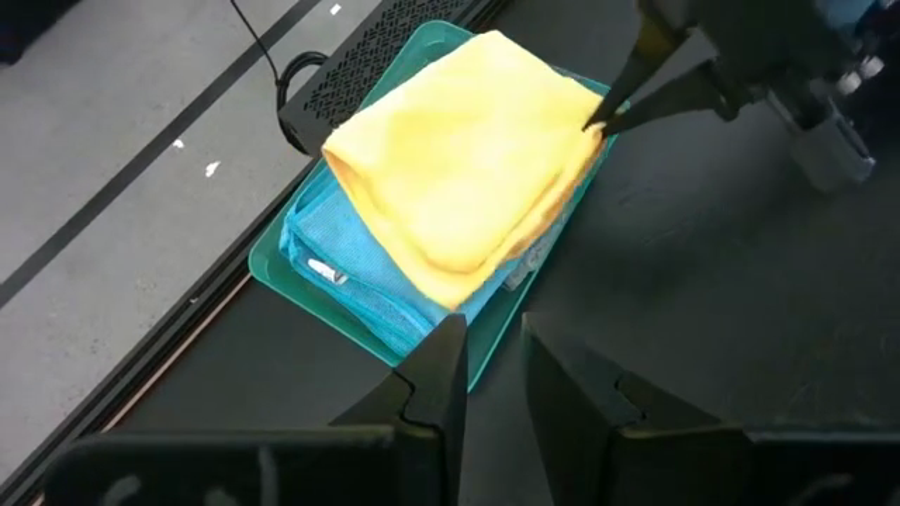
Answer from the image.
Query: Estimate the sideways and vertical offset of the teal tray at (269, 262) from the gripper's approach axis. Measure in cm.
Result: left 14.5 cm, then down 6.1 cm
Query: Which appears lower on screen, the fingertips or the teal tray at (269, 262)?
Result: the fingertips
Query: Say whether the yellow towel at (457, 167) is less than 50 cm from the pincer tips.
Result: yes
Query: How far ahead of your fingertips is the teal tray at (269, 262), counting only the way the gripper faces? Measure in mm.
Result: about 212 mm
